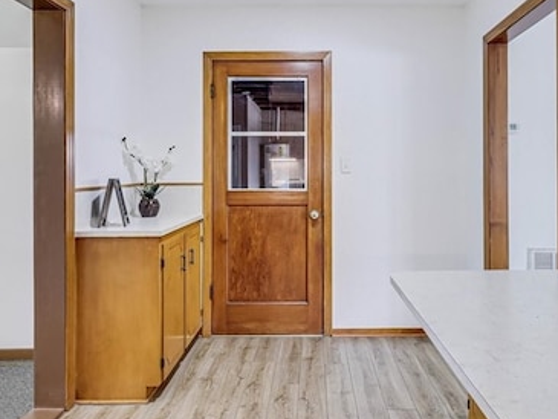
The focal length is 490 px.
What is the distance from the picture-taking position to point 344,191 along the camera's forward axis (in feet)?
12.0

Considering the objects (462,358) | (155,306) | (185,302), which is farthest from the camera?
(185,302)

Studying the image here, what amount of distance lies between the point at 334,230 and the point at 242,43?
61.1 inches

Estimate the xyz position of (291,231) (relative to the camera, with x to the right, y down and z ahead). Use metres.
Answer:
(0.10, 0.16, 3.76)

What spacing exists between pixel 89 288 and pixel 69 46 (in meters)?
1.28

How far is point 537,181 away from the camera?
144 inches

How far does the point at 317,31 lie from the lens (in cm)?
359

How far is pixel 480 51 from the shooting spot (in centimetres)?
316

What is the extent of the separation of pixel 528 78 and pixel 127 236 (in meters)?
3.09

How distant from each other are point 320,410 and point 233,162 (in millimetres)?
1894

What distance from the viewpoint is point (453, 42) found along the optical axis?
354 cm

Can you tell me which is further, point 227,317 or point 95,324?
point 227,317

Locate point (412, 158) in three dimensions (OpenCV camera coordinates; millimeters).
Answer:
(1003, -388, 3620)

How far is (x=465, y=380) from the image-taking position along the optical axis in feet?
3.40

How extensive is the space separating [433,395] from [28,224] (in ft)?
8.99

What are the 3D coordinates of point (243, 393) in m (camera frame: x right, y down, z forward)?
(-0.19, 1.02, 2.85)

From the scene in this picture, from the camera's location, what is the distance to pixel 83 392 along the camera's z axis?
2.81m

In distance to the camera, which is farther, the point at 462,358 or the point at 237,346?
the point at 237,346

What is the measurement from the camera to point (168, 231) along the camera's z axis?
2863 mm

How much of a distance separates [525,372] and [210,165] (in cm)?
297

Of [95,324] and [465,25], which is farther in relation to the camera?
[465,25]

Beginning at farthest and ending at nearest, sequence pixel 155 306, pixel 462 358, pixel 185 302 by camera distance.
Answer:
pixel 185 302 > pixel 155 306 > pixel 462 358

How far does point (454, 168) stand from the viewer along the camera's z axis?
3.61 metres
